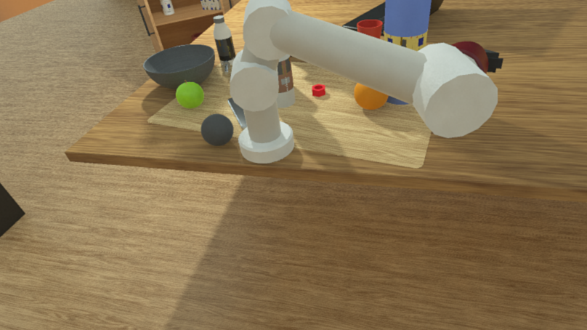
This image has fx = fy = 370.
**What is the distance between the camera and the bottle at <224, 41>?
1. 105.3 cm 2. 300.7 cm 3. 178.0 cm 4. 62.3 cm**
1

**depth from camera for the bowl at <179, 62>
1. 107.6 cm 2. 64.9 cm**
1

**Is the nut at <318, 90> located more distant from the camera compared to the ball at <217, 129>?
1. Yes 2. No**
1

**So how far away from us is the surface at <359, 86> in this picture?
1. 18.1 cm 2. 79.0 cm 3. 37.8 cm**
2

**What is the depth value of the surface at <218, 107>?
1. 90.4 cm 2. 128.1 cm**
1

**Distance from camera to the surface at <197, 237> minus distance to the surface at <169, 66>: what is it?
1. 362.6 cm 2. 84.5 cm 3. 175.0 cm 4. 40.8 cm**
4

